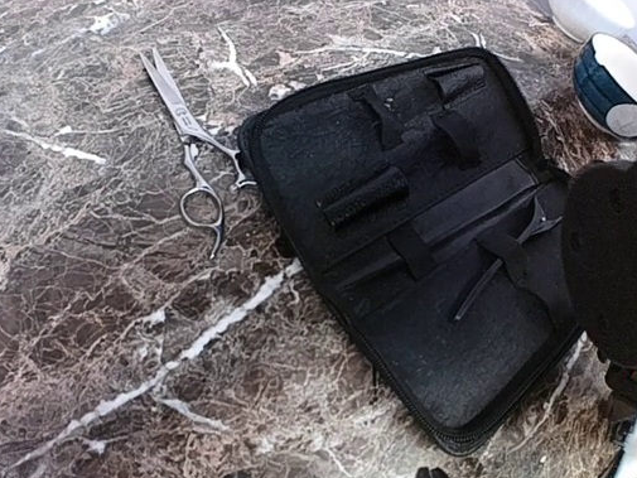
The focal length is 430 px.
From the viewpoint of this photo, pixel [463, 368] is 20.8 cm away.
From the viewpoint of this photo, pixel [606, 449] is 21.7 cm away.
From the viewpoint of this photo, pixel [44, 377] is 17.7 cm away.
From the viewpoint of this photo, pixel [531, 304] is 23.1 cm away.
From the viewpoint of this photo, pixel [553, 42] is 41.3 cm away.
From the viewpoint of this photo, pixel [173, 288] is 21.2 cm away.
